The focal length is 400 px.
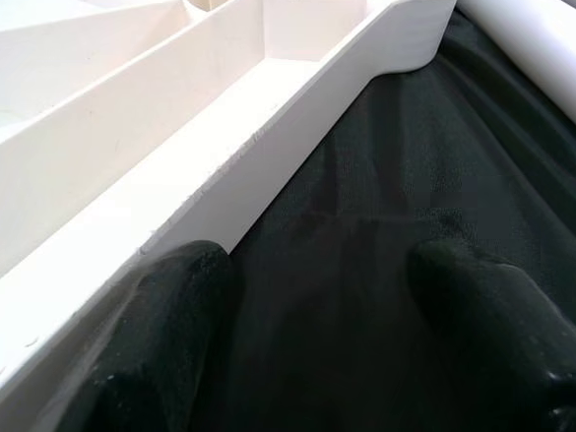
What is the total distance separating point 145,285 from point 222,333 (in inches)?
1.22

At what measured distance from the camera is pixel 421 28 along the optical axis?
0.164 m

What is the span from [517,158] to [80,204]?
15.3 centimetres

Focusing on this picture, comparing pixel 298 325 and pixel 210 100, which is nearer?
pixel 298 325

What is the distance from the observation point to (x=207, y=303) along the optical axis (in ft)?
0.256

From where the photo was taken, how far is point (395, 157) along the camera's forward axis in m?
0.143

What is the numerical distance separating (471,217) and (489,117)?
2.46 inches

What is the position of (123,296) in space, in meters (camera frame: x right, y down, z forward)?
(-0.030, 0.015, 0.073)

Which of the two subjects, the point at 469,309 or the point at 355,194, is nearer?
the point at 469,309

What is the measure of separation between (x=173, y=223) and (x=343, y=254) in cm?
5.1

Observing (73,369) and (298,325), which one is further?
(298,325)

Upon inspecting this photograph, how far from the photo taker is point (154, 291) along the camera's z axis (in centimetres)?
6.9

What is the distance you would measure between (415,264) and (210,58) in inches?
4.64

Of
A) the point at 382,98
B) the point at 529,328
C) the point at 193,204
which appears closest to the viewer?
the point at 529,328

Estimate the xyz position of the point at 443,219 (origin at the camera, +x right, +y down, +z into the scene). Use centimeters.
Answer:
(4.8, 0.1, 12.3)

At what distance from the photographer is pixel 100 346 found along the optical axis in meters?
0.060

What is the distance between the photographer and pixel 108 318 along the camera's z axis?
2.68 inches

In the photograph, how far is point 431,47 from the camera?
177mm

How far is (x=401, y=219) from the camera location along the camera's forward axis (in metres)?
0.124

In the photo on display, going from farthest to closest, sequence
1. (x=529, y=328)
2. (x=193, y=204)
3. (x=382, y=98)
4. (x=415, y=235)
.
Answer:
(x=382, y=98)
(x=415, y=235)
(x=193, y=204)
(x=529, y=328)

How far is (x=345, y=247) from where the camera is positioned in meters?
0.116

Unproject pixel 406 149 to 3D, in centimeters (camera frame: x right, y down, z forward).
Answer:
(4.4, -2.5, 14.7)

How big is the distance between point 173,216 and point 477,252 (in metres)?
0.062
